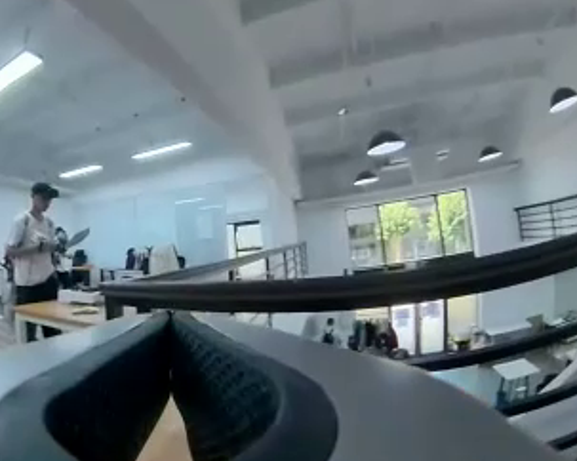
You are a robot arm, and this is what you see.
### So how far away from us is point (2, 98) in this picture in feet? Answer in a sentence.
Point (2, 98) lies at roughly 9 ft from the camera.

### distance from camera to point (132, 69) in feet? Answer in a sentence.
From where the picture was taken, point (132, 69) is about 11 ft away.

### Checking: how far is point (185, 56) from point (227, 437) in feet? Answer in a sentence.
Point (227, 437) lies at a distance from point (185, 56) of about 6 ft.

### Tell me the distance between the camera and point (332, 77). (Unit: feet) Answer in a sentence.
The scene depth at point (332, 77) is 15 ft.

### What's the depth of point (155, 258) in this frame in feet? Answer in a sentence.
In this image, the depth of point (155, 258) is roughly 10 ft.

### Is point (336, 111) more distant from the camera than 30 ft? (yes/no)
No.

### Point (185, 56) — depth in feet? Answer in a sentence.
From where the picture was taken, point (185, 56) is about 5 ft away.

